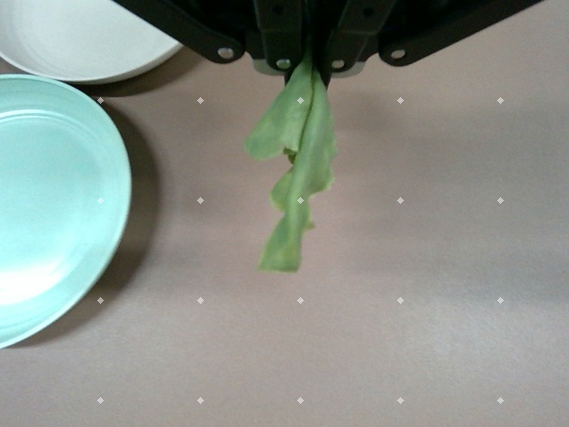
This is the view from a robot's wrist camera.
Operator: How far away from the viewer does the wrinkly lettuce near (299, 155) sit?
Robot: roughly 12.4 cm
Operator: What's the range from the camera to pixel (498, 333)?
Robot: roughly 23.0 cm
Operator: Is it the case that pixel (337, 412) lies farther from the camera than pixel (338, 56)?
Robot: yes
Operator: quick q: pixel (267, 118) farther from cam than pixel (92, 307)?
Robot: no
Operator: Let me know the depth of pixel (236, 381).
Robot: roughly 22.5 cm
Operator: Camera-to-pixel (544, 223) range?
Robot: roughly 24.8 cm
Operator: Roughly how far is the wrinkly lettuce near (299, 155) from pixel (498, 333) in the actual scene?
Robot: roughly 20.3 cm
